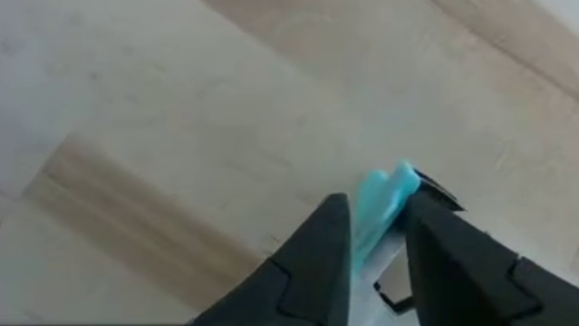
The camera sees the spot at pixel [471, 90] at a depth of 5.2 inches.
From the lens, the spot at pixel [314, 289] is about 2.7 inches away.
From the look of it, the spot at pixel [219, 11] is 5.0 inches from the camera.
